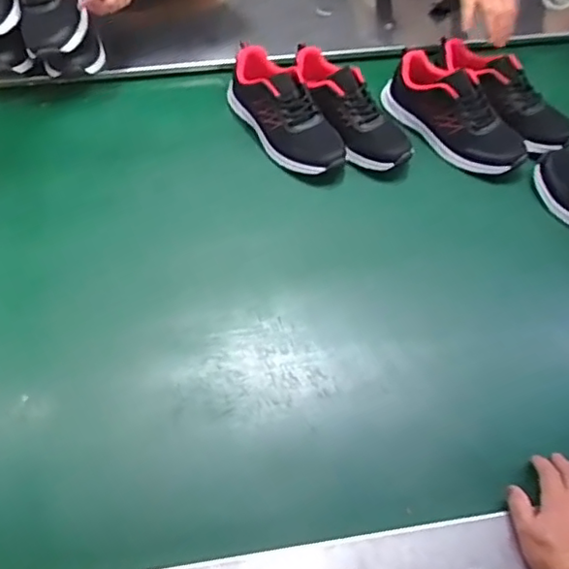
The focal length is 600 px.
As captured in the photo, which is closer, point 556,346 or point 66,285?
point 66,285

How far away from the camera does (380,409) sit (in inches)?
28.09

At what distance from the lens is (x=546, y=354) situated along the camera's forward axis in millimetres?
939

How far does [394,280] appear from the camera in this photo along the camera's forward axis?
0.972 metres

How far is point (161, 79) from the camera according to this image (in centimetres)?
100.7

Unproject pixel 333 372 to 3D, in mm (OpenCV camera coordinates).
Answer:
(58, 107, 741)

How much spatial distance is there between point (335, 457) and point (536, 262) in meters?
0.446

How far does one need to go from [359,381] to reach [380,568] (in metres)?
0.206

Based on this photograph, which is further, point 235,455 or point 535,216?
point 535,216

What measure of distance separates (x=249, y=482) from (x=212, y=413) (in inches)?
3.49

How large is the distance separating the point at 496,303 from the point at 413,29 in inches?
27.58

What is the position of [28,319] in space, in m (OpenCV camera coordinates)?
(-0.357, 0.049, 0.797)

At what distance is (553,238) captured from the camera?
0.935m

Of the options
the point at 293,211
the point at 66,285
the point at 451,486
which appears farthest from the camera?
the point at 293,211

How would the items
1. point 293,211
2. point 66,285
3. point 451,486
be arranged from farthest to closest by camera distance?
point 293,211 > point 66,285 > point 451,486

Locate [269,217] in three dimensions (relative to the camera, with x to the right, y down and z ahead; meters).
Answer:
(-0.023, -0.100, 0.890)

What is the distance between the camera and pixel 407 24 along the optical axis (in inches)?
52.44

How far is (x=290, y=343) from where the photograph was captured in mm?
757

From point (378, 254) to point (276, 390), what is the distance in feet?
1.107

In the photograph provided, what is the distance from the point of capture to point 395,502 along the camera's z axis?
68.0 cm

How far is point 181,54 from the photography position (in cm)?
119.3

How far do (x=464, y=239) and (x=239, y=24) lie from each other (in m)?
0.601

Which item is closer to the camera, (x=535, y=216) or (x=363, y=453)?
(x=363, y=453)
